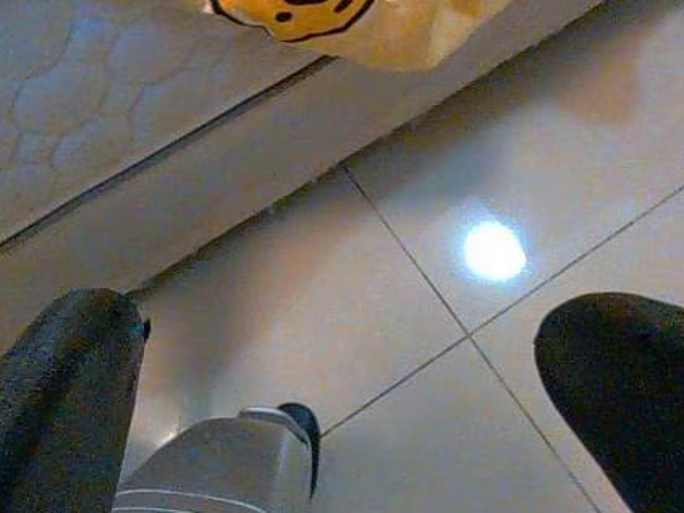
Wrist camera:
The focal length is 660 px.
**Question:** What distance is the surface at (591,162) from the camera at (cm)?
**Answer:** 83.9 cm

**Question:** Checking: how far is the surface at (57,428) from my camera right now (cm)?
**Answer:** 6.8 cm

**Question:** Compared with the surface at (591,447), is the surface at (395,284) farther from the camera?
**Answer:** yes

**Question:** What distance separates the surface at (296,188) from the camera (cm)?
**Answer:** 76.2 cm

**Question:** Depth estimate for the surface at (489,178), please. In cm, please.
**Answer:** 82.0 cm

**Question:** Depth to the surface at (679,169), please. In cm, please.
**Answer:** 84.4 cm

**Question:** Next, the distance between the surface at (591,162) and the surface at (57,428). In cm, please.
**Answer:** 85.4 cm

